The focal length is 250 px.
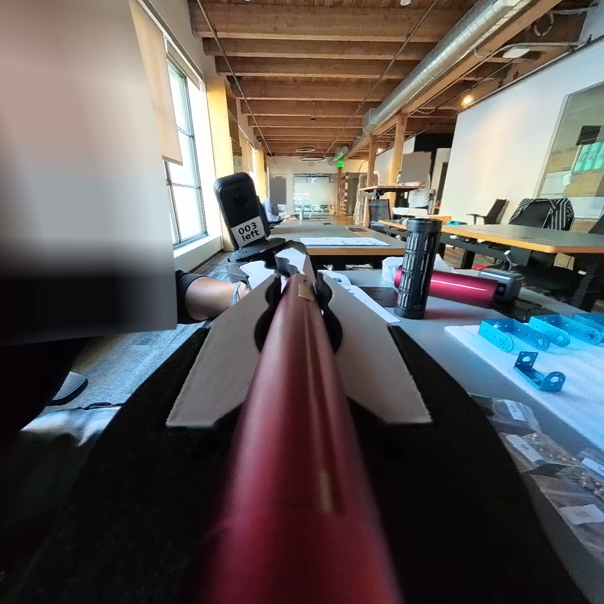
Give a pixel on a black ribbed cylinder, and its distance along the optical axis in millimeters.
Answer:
(416, 268), 453 millimeters

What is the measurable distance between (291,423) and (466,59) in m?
5.591

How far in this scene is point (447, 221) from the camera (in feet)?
9.914

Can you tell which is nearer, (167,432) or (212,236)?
(167,432)

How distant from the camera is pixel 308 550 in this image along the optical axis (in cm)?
4.1

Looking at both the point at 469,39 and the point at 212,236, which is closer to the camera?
the point at 469,39

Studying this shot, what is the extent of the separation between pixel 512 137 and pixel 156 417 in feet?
21.961

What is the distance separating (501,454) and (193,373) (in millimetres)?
80

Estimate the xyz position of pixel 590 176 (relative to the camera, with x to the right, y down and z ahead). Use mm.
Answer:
(3988, -1738, 3505)

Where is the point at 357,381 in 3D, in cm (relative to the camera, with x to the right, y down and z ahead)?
(1.6, 2.3, 7.4)

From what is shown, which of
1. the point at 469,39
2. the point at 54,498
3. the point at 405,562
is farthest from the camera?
the point at 469,39

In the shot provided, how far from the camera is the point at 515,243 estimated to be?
1.383 metres

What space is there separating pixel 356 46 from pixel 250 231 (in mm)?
5386

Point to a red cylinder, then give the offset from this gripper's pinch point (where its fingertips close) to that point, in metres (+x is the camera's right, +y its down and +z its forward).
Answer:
(457, 287), offset (0.332, -0.015, 0.386)

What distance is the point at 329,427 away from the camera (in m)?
0.051

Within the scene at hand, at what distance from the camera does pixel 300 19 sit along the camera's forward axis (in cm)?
346.7

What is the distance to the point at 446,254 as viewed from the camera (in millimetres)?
4874

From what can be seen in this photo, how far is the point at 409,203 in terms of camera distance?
3.651m

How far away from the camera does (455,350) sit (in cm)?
37.8

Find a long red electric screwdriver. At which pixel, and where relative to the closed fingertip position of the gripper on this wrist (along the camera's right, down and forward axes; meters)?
(300, 408), offset (0.001, 0.038, -0.099)
